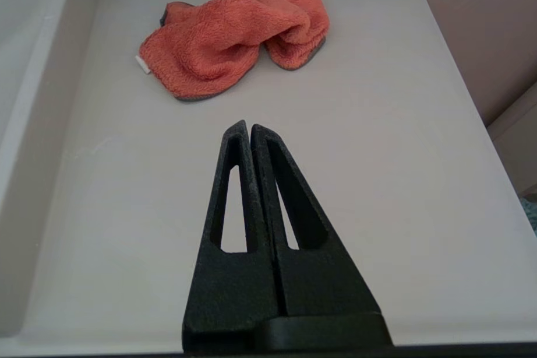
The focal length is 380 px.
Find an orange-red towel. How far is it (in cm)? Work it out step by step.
Pixel: (199, 52)
Edge pixels: (161, 82), (257, 0)
Apparent size = √((257 − 161)² + (82 − 0)²) = 126 px
Physical size ≈ 11.2 cm
Distance = focal length × physical size / apparent size = 380 × 11.2 / 126 = 33.8 cm
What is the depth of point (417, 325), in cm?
25.8
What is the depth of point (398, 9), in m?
0.407
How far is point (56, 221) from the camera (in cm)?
29.5
